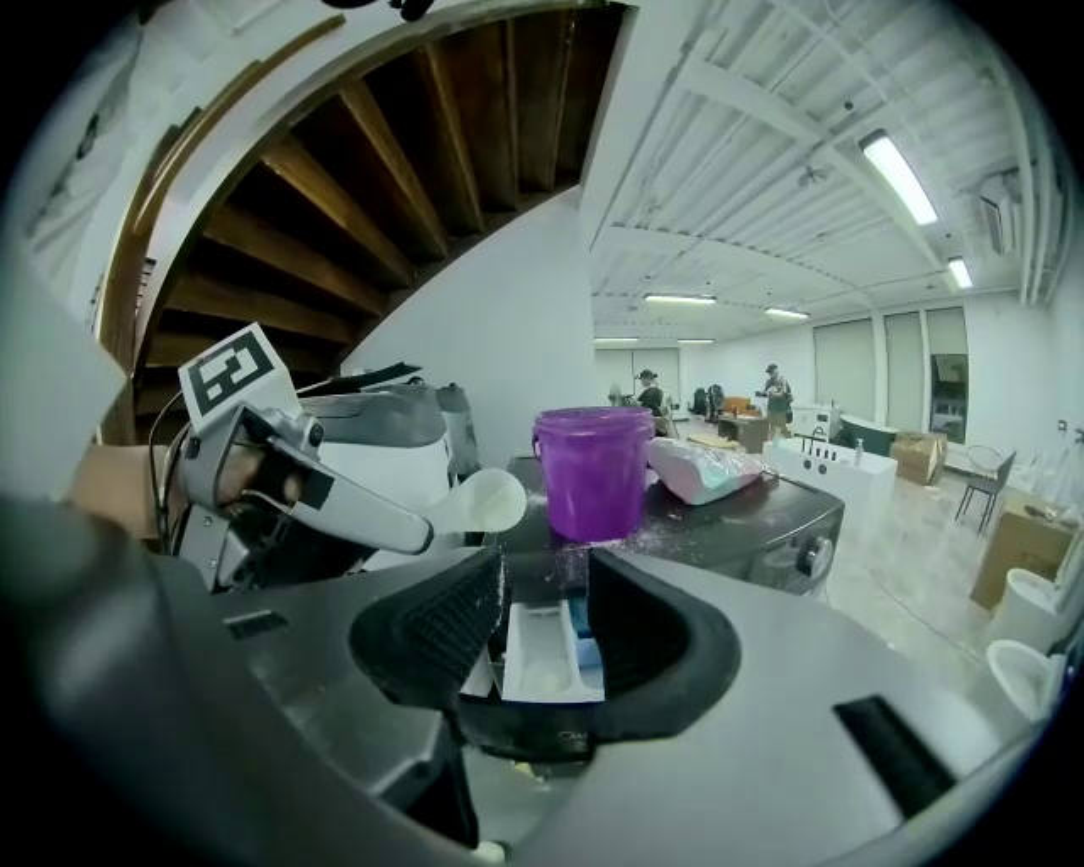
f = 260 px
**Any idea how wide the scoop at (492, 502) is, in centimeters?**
Probably around 3.8 cm.

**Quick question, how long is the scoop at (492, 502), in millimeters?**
Estimated 66 mm.

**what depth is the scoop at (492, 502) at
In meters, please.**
Somewhere near 0.174 m.

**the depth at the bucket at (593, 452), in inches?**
Maybe 11.4 in.

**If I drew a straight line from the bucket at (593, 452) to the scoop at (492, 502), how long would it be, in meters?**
~0.151 m

